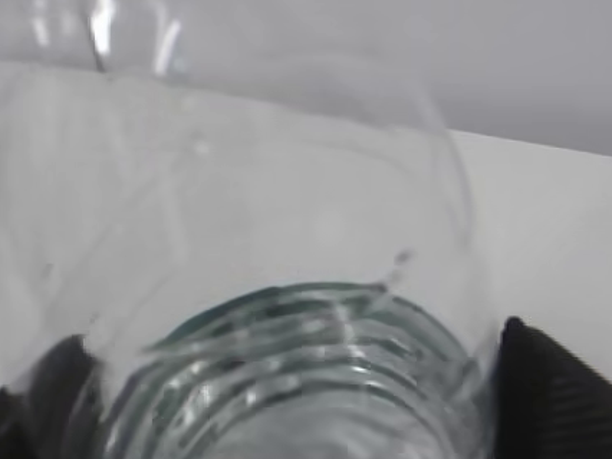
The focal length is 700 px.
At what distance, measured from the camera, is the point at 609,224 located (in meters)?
0.244

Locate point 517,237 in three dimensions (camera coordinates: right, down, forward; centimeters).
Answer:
(7.4, 0.3, 24.7)

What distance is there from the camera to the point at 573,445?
0.090 m

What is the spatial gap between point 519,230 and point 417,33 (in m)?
0.107

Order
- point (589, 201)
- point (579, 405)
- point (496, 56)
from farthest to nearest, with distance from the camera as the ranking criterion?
point (496, 56) → point (589, 201) → point (579, 405)

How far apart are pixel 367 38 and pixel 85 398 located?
0.253 meters

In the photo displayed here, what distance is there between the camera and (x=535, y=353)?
0.105 metres

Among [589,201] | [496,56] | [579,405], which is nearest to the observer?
[579,405]

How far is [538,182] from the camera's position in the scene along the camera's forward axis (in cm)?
26.9

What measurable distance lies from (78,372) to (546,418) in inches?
2.72

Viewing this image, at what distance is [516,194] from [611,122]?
5.6 centimetres

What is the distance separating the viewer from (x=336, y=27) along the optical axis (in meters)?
0.334

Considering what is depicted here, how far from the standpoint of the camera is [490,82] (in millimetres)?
303

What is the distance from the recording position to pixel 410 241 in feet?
0.839

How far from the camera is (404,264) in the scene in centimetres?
24.7

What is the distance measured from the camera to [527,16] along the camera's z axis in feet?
0.905

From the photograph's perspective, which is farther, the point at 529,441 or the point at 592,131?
the point at 592,131

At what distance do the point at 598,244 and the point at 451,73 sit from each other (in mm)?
110

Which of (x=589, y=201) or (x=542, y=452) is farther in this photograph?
(x=589, y=201)

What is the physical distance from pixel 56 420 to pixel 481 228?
0.184 m

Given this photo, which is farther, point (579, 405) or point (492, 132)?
point (492, 132)

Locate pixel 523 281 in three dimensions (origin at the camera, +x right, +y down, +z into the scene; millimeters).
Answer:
(71, 17, 230)

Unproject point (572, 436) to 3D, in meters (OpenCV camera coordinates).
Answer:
(0.034, 0.026, 0.091)
